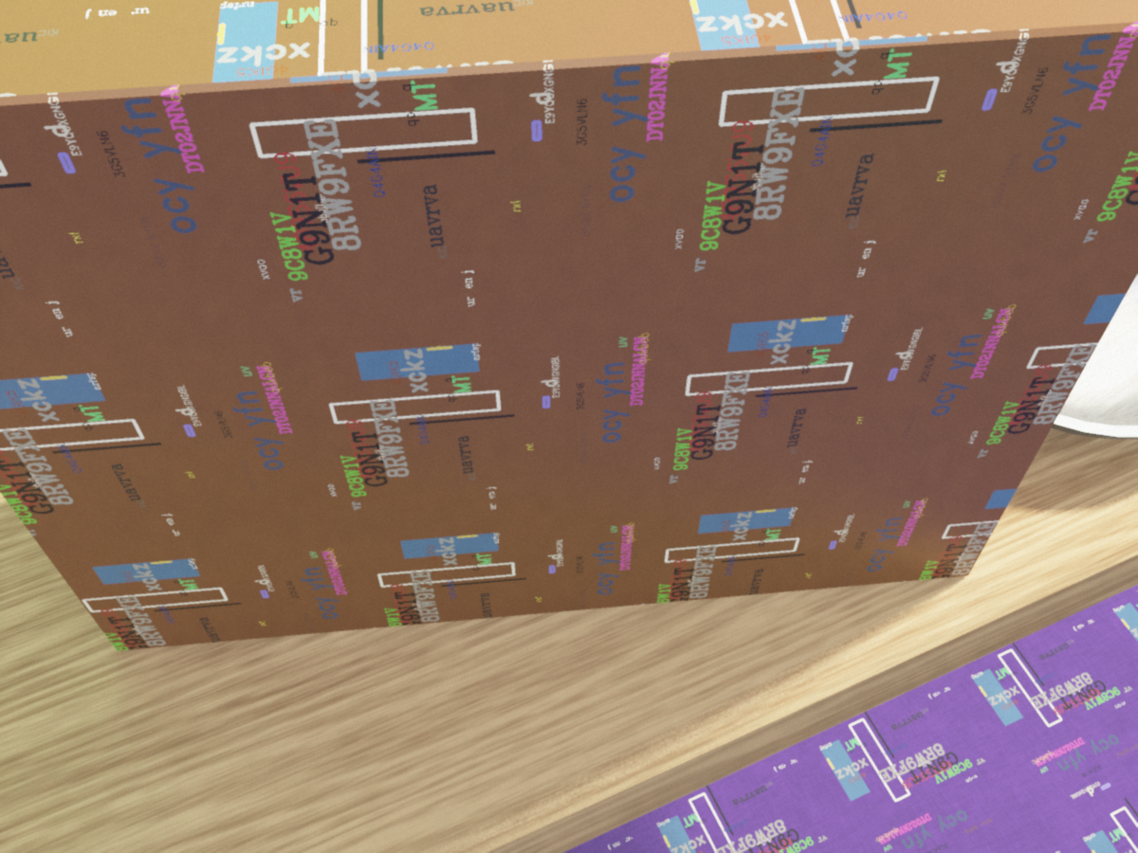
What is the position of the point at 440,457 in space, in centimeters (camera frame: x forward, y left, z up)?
(23.0, 2.4, -0.6)

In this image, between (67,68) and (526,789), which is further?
(526,789)

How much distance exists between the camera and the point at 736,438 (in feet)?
0.769

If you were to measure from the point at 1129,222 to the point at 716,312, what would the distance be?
6.7 cm

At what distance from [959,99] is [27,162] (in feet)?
0.417

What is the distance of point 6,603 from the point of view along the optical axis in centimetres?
29.2

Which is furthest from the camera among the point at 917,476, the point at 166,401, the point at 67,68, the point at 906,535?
the point at 906,535

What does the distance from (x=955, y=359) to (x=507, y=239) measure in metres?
0.088

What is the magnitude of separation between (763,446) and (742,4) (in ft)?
0.316

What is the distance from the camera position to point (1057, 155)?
0.180 meters

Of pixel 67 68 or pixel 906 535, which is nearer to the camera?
pixel 67 68

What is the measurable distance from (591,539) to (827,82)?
0.124 metres

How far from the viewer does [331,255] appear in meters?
0.183

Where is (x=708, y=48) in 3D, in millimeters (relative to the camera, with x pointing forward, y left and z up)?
(160, -18, 49)

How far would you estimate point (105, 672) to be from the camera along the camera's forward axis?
0.923ft

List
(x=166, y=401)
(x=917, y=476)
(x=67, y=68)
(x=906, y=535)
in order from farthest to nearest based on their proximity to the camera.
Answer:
(x=906, y=535)
(x=917, y=476)
(x=166, y=401)
(x=67, y=68)

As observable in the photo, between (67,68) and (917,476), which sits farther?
(917,476)

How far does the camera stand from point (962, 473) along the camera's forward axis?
253 mm

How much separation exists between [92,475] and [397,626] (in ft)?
0.285

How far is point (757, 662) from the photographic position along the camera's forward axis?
0.925ft

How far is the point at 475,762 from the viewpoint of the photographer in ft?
0.882

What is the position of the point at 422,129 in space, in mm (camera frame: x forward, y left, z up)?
(165, 20, 40)

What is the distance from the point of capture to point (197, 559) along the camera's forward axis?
25.3 centimetres
